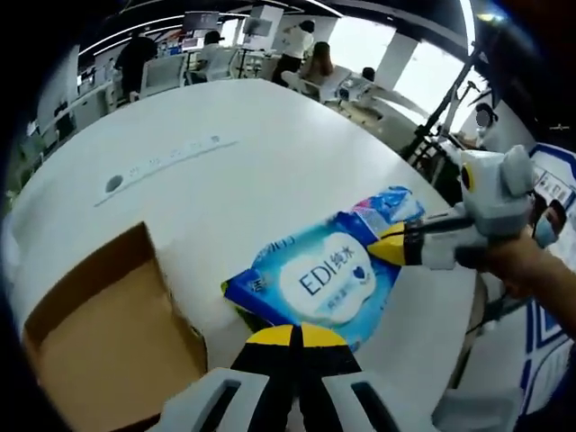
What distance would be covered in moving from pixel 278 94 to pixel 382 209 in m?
0.623

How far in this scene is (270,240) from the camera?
8.92 inches

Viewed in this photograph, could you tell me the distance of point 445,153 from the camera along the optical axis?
47.8 cm

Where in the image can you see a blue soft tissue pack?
(391, 202)

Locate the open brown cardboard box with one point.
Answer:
(100,333)

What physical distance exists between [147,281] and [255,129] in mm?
366

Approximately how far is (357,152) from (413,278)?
326 mm

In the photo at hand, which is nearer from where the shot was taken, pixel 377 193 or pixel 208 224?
pixel 208 224

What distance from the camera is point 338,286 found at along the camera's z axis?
0.518ft

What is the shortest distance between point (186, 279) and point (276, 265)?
106 millimetres

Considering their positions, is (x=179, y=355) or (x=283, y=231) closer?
(x=179, y=355)

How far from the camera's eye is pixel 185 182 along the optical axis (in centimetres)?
24.1

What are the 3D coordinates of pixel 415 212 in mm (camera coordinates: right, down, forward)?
(174, -34, 242)

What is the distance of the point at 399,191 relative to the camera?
0.885 ft

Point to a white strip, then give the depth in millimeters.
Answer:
(167,162), 254 millimeters

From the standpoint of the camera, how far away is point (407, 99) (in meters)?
2.624

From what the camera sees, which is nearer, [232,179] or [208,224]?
[208,224]

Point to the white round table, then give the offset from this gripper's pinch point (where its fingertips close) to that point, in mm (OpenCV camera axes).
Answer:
(270, 135), offset (-56, -266, 242)

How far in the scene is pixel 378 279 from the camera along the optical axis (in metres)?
0.180

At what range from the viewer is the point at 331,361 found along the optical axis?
71mm

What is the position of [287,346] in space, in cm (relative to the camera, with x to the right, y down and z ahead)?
(-0.5, 5.5, 8.4)
